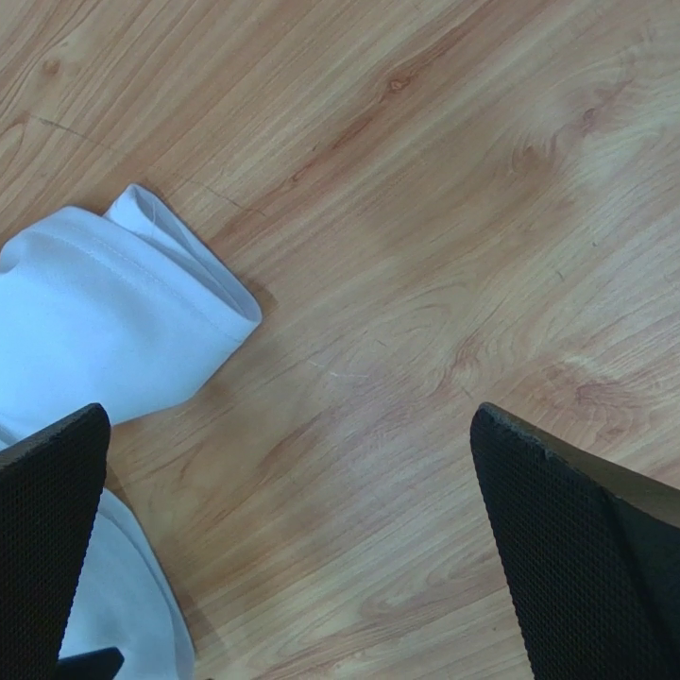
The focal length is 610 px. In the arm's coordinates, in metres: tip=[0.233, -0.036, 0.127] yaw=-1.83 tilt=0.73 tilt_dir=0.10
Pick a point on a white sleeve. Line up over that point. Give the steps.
White sleeve: pixel (54, 326)
Spot straight below the gripper: (379, 323)
Gap right in the picture ≈ -0.138 m
Gap up in the picture ≈ -0.002 m
Picture right, in the arm's axes = (cos(yaw), sin(yaw)) = (cos(-1.83), sin(-1.83)) = (-0.256, -0.967)
Picture up, in the arm's axes = (-sin(yaw), cos(yaw)) = (0.967, -0.256)
Move = gap right · picture right + gap up · picture up = -0.138 · (-0.256, -0.967) + (-0.002) · (0.967, -0.256) = (0.033, 0.134) m
Goal = tip + move = (0.233, -0.036) + (0.033, 0.134) = (0.266, 0.098) m
Length of the move = √(0.033² + 0.134²) = 0.138 m
Lined up before moving (within 0.02 m)? 0.138 ≥ 0.02, so no
